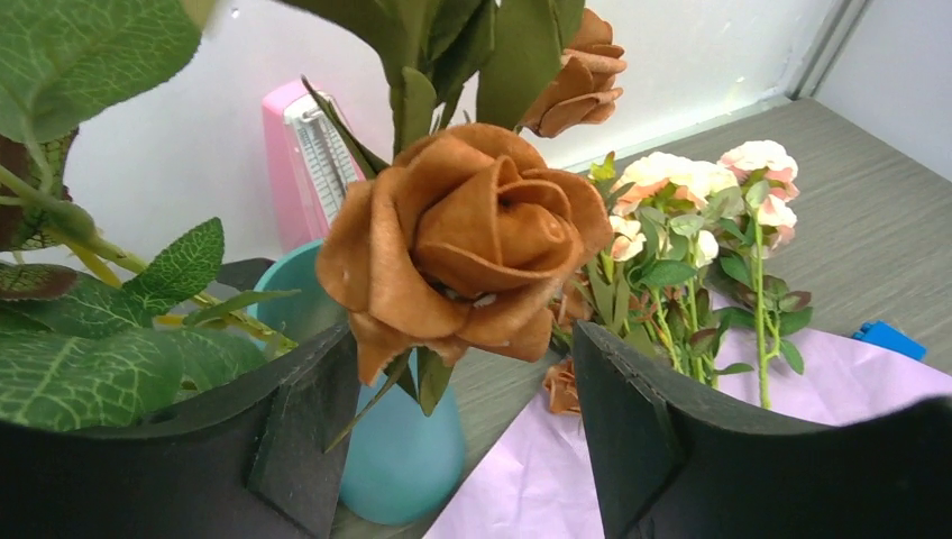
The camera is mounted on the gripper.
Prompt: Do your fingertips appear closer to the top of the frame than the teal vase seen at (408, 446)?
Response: Yes.

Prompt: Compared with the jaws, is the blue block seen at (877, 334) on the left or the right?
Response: Hmm, right.

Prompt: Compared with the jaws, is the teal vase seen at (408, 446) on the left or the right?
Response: Hmm, left.

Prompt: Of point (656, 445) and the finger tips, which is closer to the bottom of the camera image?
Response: Point (656, 445) is closer to the bottom edge than the finger tips.

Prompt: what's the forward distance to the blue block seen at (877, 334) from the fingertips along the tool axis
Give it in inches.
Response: Something like 5.2 in.

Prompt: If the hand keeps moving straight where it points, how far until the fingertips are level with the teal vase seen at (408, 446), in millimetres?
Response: Something like 12 mm.

